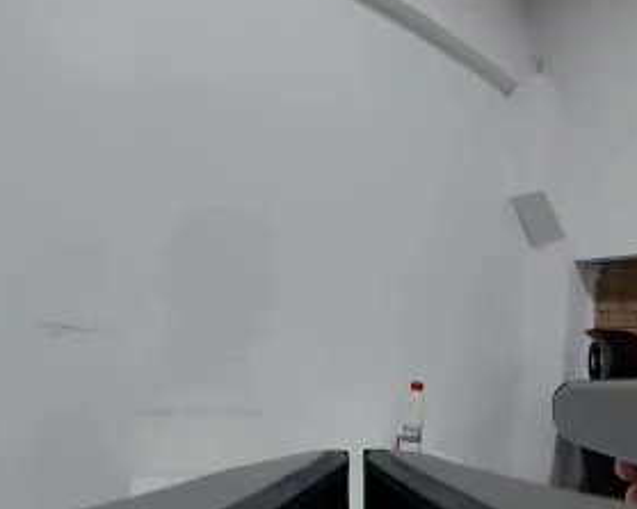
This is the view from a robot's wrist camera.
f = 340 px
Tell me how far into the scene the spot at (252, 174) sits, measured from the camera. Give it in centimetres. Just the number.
79

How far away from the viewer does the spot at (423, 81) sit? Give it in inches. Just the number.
42

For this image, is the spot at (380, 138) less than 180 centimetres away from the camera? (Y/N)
Y.

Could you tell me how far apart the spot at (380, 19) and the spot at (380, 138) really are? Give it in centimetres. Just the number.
47

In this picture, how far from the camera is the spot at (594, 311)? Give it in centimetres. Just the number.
109

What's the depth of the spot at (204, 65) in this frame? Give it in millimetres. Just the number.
773

